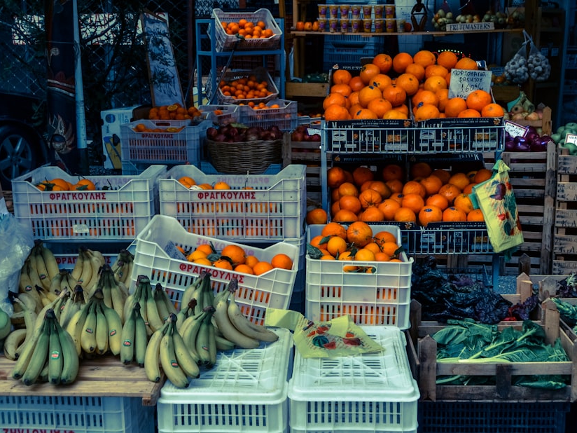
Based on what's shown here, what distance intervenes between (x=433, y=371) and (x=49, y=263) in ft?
8.27

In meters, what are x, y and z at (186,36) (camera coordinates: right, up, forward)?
(-1.70, 3.00, 11.71)

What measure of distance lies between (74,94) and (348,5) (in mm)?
5024

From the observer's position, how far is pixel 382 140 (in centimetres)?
484

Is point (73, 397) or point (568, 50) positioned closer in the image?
point (73, 397)

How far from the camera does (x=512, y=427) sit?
12.1ft

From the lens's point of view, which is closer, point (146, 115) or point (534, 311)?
point (534, 311)

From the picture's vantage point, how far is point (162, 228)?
443 cm

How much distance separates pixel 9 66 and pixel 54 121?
14.7 ft

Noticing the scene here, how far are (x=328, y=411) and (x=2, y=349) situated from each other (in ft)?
5.67

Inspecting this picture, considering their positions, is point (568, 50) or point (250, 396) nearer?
point (250, 396)

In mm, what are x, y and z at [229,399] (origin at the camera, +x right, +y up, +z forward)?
(-262, -806, 3105)

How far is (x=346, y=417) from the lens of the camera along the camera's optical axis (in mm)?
3142

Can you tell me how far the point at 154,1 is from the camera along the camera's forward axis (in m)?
11.4

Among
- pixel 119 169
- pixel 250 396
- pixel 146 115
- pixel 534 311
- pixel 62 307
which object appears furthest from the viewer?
pixel 119 169

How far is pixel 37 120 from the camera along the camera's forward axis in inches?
381

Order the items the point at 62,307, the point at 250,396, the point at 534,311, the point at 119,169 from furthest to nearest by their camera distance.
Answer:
1. the point at 119,169
2. the point at 534,311
3. the point at 62,307
4. the point at 250,396

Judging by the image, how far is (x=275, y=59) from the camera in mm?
10217

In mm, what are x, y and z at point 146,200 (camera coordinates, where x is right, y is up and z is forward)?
(-946, 105, 4656)

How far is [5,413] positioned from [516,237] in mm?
3522

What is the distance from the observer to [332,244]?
4.27m

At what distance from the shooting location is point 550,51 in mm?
10367

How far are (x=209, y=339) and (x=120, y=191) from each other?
1.59m
